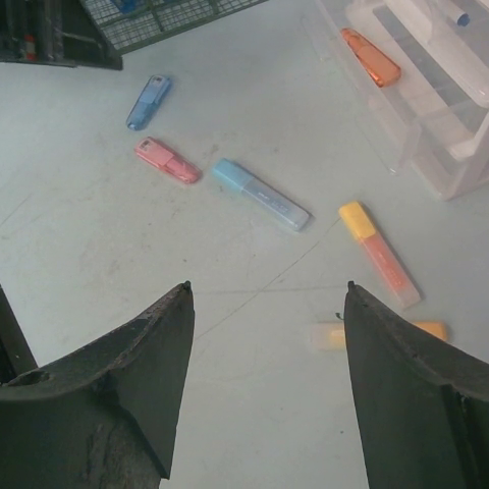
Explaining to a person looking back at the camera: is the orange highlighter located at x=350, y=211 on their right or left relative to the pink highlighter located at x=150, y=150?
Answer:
left
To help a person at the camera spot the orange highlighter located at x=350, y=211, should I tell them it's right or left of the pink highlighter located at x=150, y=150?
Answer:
right
